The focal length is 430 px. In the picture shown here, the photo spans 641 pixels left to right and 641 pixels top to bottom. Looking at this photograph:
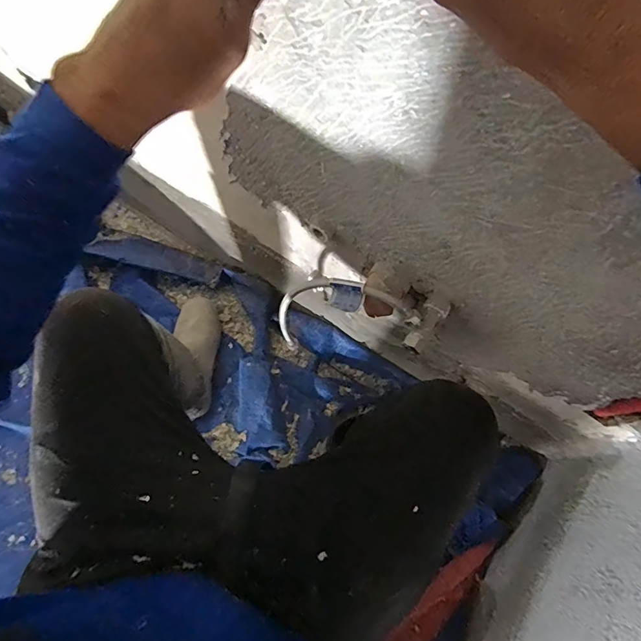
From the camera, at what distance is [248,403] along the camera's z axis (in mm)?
966

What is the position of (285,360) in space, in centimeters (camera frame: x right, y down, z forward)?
(-8.3, 9.2, 100.3)

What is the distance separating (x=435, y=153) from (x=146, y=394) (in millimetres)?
428

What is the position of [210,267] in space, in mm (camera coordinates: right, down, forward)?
(-276, -133, 1068)

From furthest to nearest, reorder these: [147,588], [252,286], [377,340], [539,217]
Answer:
[252,286] → [377,340] → [147,588] → [539,217]

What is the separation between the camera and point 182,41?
0.242 m

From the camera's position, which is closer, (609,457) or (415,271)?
(415,271)

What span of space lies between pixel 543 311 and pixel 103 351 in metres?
0.533

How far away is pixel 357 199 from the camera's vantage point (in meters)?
0.542

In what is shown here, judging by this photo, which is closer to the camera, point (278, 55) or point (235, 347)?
point (278, 55)

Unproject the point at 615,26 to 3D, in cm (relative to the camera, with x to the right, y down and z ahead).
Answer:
(8.9, -8.9, 12.8)

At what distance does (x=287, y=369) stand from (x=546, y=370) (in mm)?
552

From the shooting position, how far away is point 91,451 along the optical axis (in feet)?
1.655

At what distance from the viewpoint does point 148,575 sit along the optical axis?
0.480m

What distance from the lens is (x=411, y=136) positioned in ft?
1.338

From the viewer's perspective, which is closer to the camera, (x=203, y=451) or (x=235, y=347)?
(x=203, y=451)

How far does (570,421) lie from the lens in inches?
27.69

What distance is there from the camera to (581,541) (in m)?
0.654

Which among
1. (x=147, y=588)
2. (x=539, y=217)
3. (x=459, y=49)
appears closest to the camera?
(x=459, y=49)

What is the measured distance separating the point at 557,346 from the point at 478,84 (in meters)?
0.362

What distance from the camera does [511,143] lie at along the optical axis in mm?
352

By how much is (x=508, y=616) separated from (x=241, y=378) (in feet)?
2.175

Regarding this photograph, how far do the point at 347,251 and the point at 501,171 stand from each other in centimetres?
31.3
